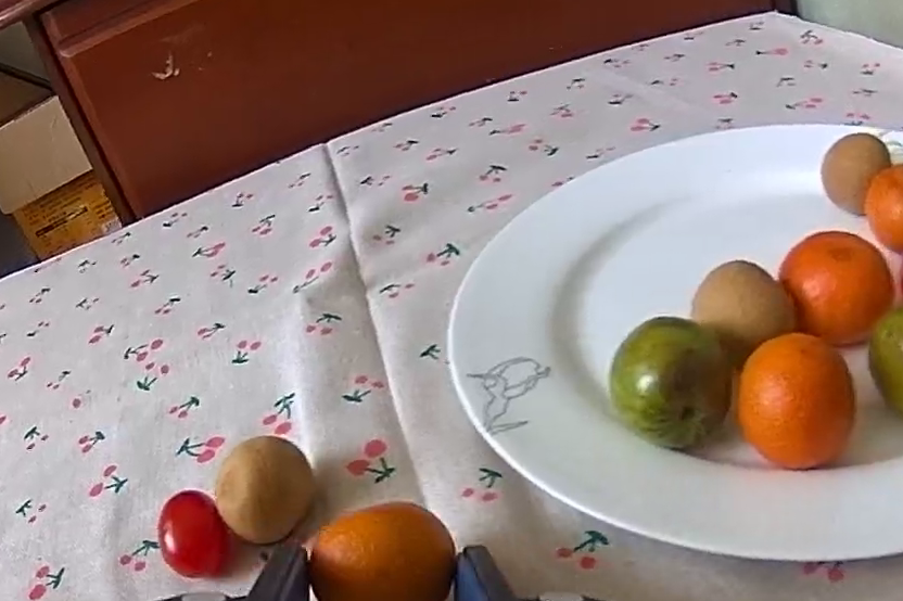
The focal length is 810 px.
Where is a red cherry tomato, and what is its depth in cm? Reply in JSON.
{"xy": [194, 533], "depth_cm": 20.5}
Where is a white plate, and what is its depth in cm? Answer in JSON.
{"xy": [561, 294], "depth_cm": 24.5}
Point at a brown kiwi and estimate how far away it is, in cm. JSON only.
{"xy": [265, 488], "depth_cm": 20.3}
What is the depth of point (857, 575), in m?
0.141
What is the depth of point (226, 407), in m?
0.272
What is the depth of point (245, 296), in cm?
33.0
